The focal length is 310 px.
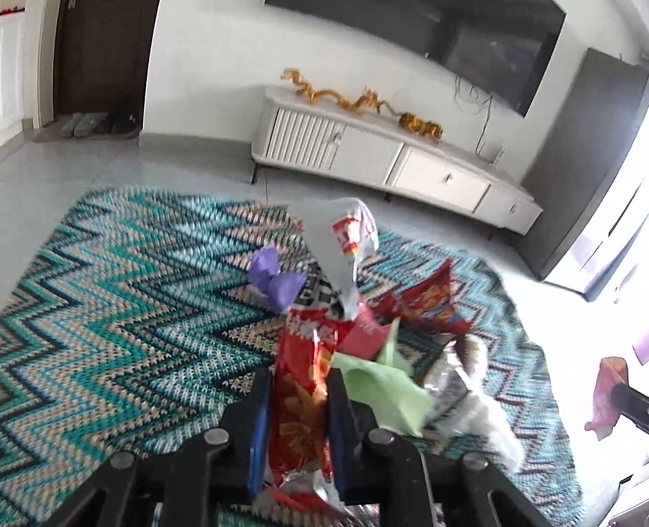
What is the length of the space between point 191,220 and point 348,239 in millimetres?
251

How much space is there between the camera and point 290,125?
3.913ft

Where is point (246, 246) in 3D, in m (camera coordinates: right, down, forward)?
(-0.075, -0.017, 0.297)

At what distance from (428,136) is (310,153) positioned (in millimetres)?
651

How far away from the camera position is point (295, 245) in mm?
322

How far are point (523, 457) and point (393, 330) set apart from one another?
0.647 ft

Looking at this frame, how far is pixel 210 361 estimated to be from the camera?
19.9cm

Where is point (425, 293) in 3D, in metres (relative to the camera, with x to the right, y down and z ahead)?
(0.095, 0.027, 0.283)

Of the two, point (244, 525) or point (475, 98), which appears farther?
point (475, 98)

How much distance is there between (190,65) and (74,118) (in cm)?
97.5

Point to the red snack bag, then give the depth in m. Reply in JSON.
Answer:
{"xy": [303, 385], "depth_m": 0.094}

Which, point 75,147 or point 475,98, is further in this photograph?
point 475,98

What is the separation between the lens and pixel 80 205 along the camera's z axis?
26.8 cm

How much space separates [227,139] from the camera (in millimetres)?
1449

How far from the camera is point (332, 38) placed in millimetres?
1176

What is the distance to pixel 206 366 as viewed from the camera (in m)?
0.196

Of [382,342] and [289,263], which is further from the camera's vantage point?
[289,263]

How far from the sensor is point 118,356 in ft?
0.572
